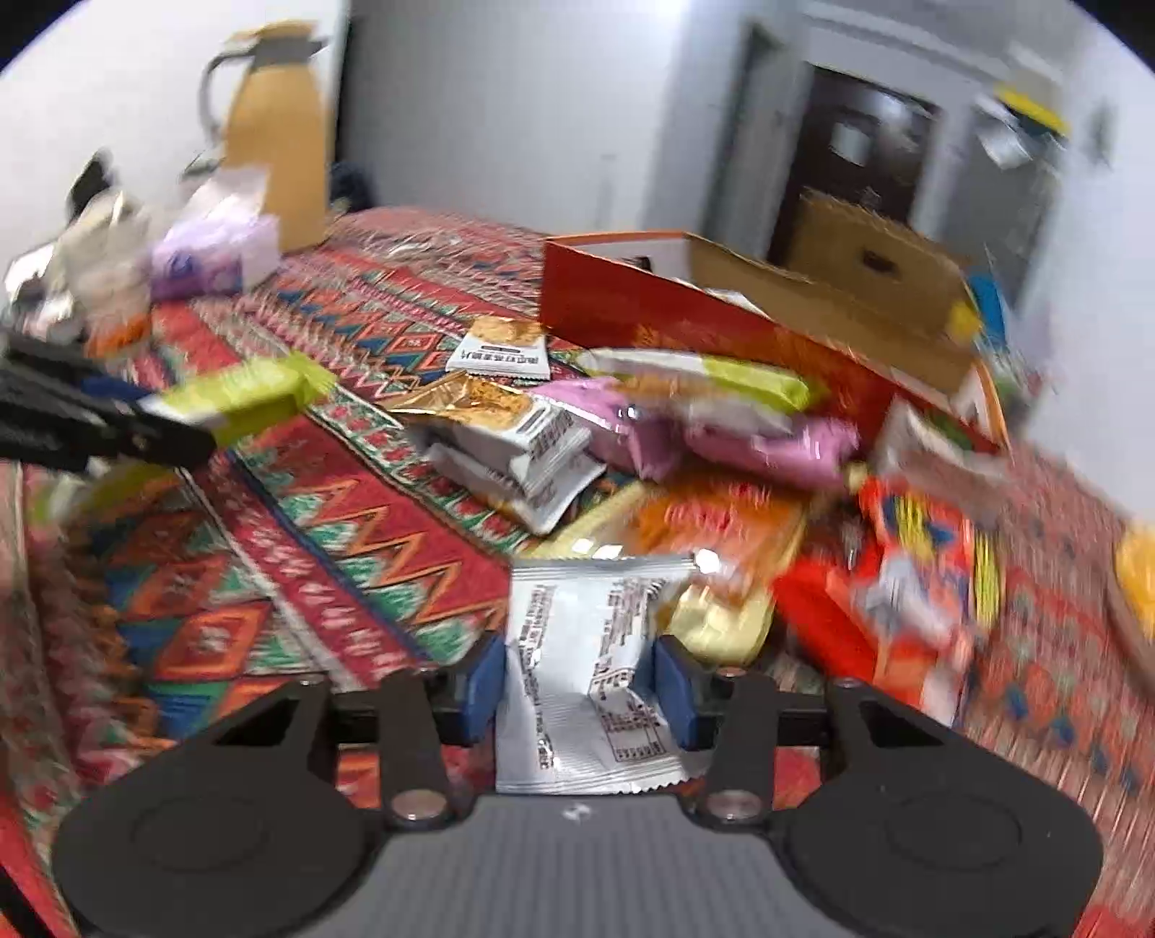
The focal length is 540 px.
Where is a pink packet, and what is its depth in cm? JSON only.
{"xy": [635, 441], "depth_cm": 24.2}
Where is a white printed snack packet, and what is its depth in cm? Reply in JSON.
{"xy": [575, 731], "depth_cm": 12.5}
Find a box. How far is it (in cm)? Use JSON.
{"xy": [896, 271], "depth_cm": 89.1}
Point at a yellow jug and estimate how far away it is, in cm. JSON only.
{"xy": [279, 125], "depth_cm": 40.4}
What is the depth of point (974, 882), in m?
0.034
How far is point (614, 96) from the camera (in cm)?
214.4
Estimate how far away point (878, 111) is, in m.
2.821
